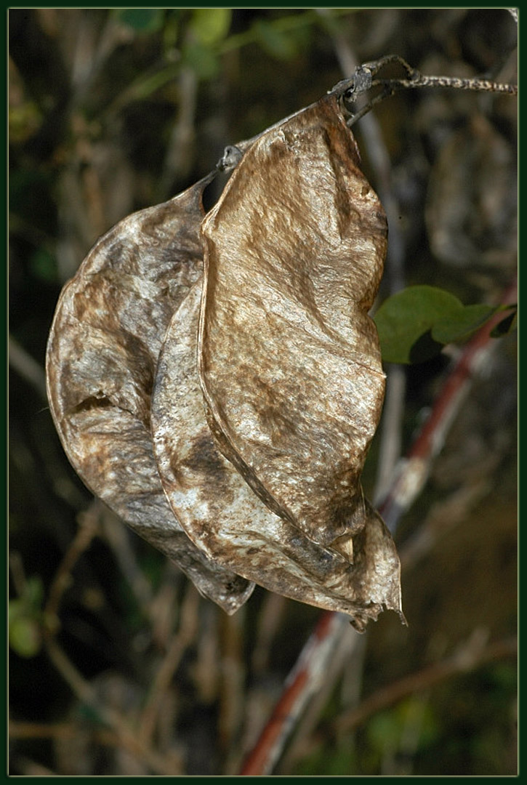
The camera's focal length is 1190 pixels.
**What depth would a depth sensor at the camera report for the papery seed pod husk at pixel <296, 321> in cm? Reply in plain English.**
In camera coordinates, the papery seed pod husk at pixel <296, 321> has a depth of 12.8 centimeters.

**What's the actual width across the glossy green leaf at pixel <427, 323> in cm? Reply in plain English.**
To grasp the glossy green leaf at pixel <427, 323>, the gripper must open about 0.9 centimeters.

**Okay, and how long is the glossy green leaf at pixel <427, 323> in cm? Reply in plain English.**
Lengthwise, the glossy green leaf at pixel <427, 323> comes in at around 1.6 centimeters.

